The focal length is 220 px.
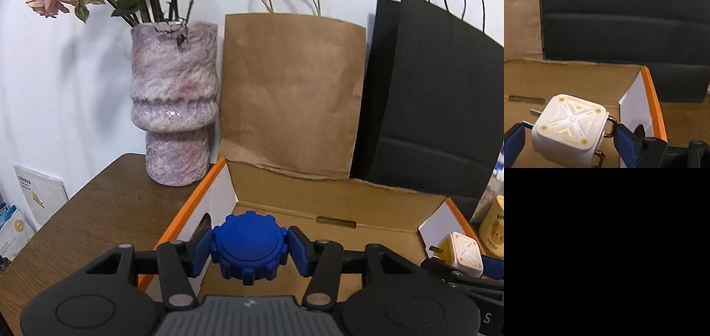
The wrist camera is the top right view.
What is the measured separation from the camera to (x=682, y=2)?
0.257m

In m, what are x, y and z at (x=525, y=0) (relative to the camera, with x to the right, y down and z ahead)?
(-0.119, -0.126, 0.293)

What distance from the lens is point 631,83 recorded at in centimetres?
29.0

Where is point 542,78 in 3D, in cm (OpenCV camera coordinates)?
(-8.9, -0.7, 29.0)

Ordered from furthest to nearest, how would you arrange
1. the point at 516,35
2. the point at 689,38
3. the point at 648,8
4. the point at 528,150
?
1. the point at 516,35
2. the point at 689,38
3. the point at 648,8
4. the point at 528,150

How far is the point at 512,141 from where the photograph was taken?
0.102 m

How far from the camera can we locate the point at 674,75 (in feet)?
1.026

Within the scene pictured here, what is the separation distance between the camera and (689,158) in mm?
82

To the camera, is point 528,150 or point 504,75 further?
point 504,75

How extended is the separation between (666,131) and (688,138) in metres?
0.032

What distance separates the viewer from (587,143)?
4.61 inches

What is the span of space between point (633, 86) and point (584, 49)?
0.082m

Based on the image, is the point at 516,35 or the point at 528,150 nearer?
the point at 528,150

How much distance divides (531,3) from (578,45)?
0.103 m

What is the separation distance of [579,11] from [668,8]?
11.6cm

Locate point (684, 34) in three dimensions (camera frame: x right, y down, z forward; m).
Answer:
(0.109, -0.066, 0.280)

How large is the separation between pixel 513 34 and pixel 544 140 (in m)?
0.248

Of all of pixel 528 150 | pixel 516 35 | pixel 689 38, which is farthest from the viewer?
pixel 516 35

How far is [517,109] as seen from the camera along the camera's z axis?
293 mm

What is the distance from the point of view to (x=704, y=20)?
268 mm

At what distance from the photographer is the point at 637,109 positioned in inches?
9.64

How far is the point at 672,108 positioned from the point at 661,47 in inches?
3.79
